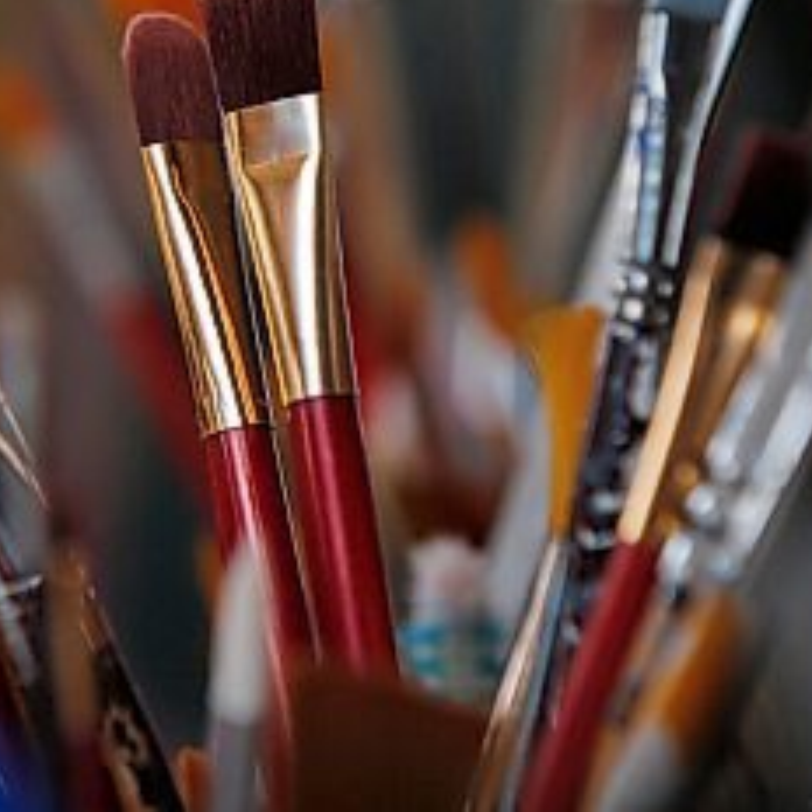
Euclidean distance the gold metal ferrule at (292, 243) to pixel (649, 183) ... 5.2 centimetres
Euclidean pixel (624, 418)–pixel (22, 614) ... 8.9 centimetres
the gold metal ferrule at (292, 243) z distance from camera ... 56.1 centimetres
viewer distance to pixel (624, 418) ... 57.2 centimetres
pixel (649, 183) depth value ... 57.7 centimetres
